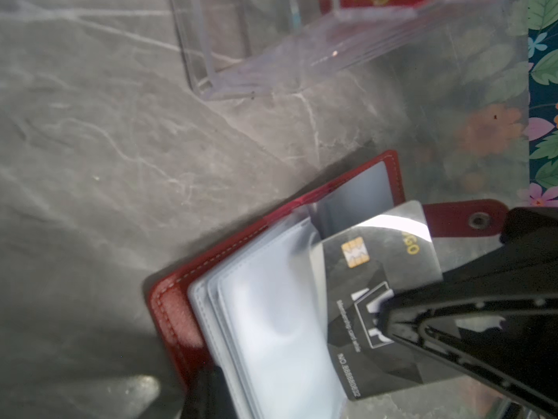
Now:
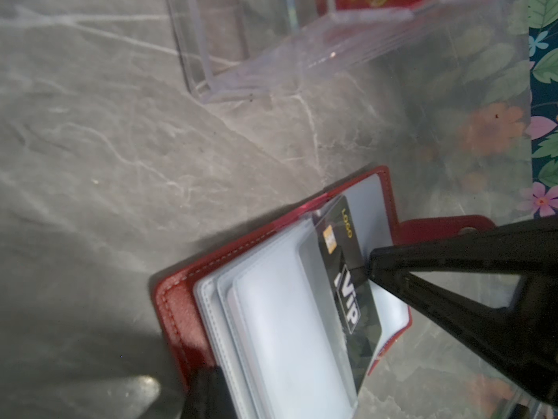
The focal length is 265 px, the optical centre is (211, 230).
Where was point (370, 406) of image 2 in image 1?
[368, 404]
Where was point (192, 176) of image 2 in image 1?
[193, 174]
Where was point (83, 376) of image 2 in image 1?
[84, 374]
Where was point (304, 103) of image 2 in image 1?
[305, 101]
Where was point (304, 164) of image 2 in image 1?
[304, 163]
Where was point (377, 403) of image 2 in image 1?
[374, 401]
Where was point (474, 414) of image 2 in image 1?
[469, 412]
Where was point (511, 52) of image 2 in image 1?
[510, 53]
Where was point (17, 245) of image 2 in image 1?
[18, 241]
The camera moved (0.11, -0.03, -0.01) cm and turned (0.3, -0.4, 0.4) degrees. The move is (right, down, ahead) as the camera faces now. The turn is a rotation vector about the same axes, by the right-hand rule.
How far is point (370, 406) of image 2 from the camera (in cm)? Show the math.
Same point in image 1: (368, 404)
Lens distortion: small, but non-square pixels can throw off triangulation
Estimated depth ≈ 16.0 cm
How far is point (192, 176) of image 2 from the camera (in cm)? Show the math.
Same point in image 1: (193, 174)
Lens distortion: small
Corrected for the turn = (193, 174) rotated by (-0.3, 0.4, -0.4) degrees = (194, 176)
Disparity in x = 194 - 192 = 2 px, too small to triangulate
Estimated depth ≈ 9.5 cm
